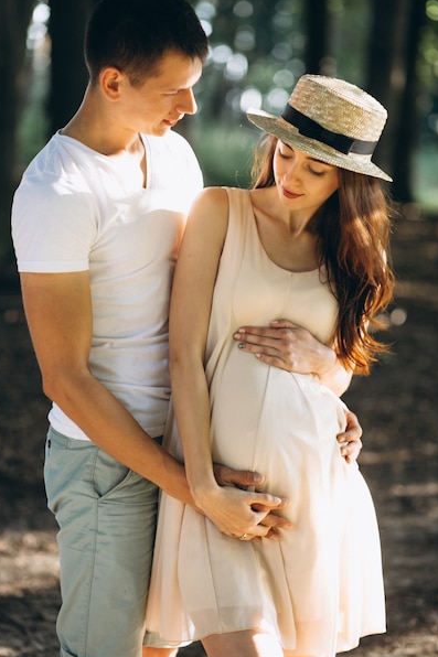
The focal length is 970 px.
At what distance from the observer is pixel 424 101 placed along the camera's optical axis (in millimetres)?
34305

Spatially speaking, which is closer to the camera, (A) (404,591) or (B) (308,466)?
(B) (308,466)

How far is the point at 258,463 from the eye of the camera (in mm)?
2889

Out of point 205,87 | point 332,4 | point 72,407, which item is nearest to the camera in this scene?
point 72,407

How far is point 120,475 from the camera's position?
9.54 ft

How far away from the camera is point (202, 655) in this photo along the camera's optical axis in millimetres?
4599

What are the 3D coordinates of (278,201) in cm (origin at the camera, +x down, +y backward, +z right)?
(-41, -313, 19)

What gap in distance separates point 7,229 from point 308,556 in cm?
942

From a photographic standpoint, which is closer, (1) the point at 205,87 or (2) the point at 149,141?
(2) the point at 149,141

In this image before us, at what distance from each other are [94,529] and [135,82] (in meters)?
1.33

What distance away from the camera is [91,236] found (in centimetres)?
273

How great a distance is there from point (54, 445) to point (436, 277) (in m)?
11.1

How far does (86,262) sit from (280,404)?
725 mm

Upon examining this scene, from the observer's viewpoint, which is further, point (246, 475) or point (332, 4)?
point (332, 4)

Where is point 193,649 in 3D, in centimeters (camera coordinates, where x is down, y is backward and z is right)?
(155, -468, -12)

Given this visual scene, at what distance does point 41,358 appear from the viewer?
109 inches

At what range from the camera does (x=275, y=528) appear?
292 cm

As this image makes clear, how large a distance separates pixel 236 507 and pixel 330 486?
339 millimetres

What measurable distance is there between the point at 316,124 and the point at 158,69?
512mm

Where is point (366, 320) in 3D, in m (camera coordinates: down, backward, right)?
(-0.03, -3.16, 0.48)

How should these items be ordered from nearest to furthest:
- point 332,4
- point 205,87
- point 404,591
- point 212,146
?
1. point 404,591
2. point 332,4
3. point 212,146
4. point 205,87

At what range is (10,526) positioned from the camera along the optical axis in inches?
238

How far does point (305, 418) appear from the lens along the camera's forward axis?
2.93 metres
